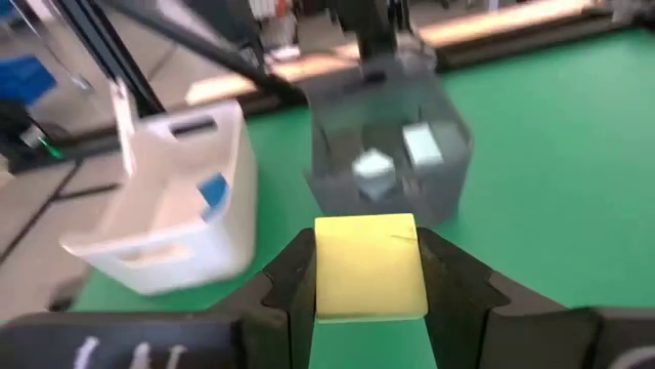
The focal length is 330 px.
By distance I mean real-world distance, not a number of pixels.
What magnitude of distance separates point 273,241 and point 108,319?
0.298m

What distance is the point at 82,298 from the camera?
32.7 cm

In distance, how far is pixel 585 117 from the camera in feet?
1.149

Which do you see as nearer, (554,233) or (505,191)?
(554,233)

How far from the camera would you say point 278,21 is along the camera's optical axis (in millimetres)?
2671

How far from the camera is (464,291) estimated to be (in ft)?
0.220

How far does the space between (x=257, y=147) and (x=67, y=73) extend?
3.596m

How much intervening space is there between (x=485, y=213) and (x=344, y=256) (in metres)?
0.242

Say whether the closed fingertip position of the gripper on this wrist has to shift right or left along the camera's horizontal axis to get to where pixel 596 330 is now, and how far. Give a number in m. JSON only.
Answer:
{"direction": "right", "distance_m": 0.020}

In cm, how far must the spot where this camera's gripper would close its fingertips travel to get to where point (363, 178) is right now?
14.4

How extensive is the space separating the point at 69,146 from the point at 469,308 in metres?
0.686

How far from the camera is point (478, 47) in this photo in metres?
0.483

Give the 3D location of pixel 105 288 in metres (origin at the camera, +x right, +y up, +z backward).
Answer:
(-0.226, -0.103, -0.331)

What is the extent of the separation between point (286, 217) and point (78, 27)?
13.09 inches

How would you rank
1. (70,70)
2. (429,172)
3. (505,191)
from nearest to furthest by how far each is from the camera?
1. (429,172)
2. (505,191)
3. (70,70)

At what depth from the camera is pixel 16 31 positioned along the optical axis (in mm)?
2986

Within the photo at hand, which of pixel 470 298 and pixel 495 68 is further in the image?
pixel 495 68

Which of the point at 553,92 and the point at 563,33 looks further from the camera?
the point at 563,33

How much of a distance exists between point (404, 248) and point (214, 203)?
30.2 cm

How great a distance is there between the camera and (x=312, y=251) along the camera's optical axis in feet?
0.289

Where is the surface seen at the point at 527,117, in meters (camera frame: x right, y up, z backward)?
(0.225, 0.079, -0.372)

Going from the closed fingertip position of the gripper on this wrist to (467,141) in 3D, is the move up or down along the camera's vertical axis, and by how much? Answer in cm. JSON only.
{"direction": "up", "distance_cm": 5.3}

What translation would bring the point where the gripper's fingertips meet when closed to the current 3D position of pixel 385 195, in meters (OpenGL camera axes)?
(0.035, 0.012, -0.157)

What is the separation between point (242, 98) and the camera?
53.3 cm

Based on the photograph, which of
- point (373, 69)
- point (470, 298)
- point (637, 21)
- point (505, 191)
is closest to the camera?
point (470, 298)

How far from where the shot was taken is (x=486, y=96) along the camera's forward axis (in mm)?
417

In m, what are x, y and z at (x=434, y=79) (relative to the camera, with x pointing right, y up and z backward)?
(0.099, 0.101, -0.309)
